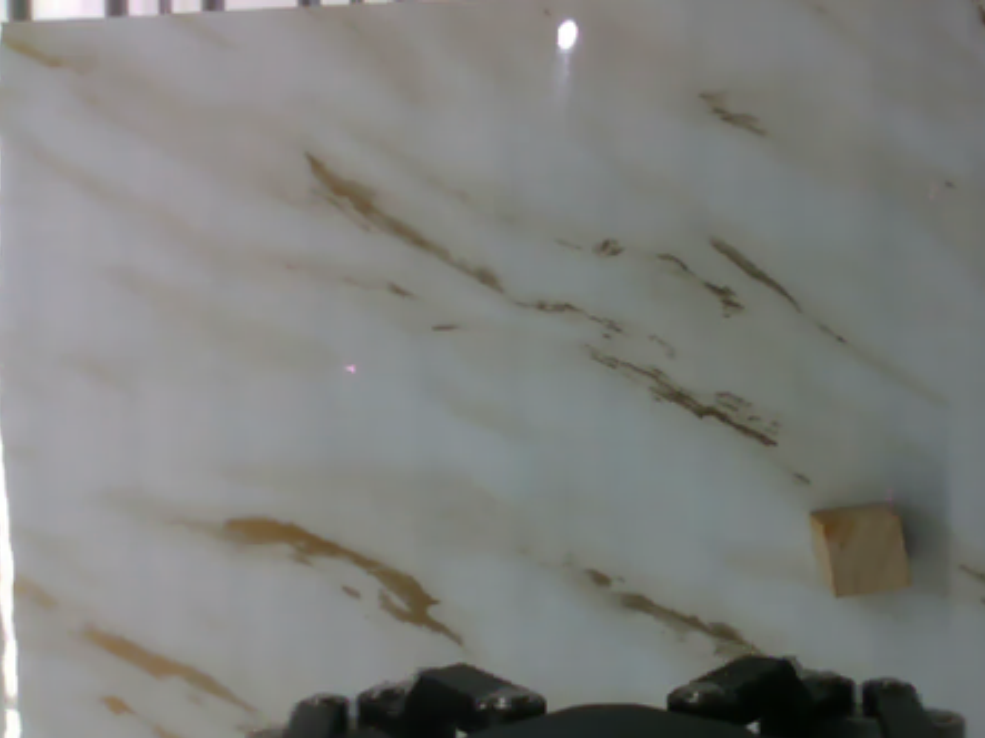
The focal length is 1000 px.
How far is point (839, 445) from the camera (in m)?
0.423
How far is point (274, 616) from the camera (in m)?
0.419
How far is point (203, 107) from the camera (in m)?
0.414
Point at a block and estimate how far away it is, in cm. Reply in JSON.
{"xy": [863, 552], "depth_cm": 39.8}
